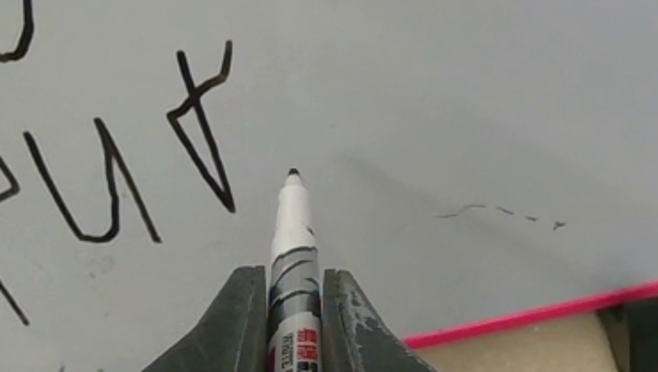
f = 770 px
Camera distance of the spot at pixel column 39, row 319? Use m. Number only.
0.262

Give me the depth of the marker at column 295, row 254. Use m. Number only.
0.146

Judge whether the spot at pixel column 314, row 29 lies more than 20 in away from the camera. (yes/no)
No.

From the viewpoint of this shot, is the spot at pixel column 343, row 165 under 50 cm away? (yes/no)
Yes.

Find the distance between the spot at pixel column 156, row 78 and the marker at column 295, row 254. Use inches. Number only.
3.7

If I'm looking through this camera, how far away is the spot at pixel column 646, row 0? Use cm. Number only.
21.6

